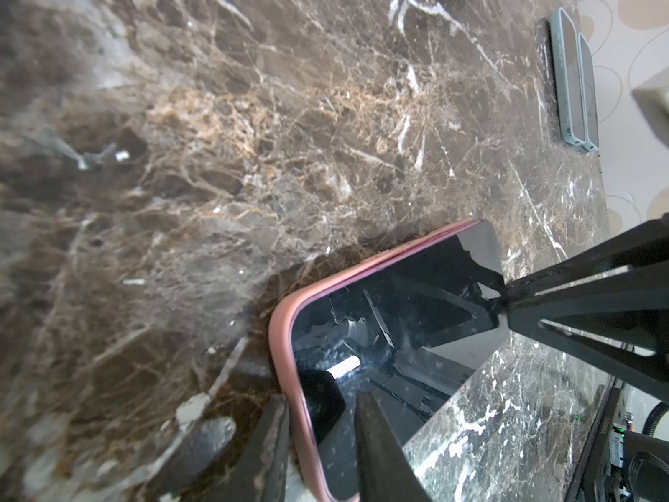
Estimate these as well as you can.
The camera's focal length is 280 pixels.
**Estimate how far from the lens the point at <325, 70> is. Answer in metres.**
0.123 metres

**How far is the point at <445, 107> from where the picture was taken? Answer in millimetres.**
187 millimetres

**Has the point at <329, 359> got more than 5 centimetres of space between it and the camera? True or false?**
true

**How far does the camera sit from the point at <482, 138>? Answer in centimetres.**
21.8 centimetres

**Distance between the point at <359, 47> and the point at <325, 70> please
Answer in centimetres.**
3.0 centimetres

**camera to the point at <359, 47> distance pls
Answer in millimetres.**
139 millimetres

